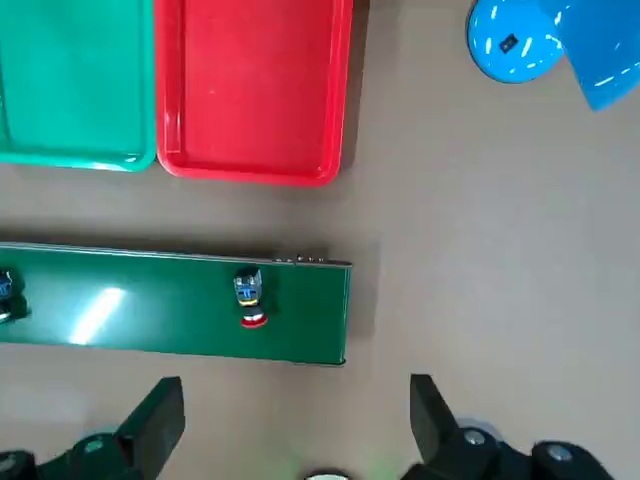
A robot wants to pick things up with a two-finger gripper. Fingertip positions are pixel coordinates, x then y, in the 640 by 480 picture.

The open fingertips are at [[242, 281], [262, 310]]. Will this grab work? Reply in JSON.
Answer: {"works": false, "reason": "too_narrow"}

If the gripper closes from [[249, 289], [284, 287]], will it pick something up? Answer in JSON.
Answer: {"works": false, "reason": "finger_hits_object"}

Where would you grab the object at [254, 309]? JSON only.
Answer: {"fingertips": [[235, 297], [270, 294]]}

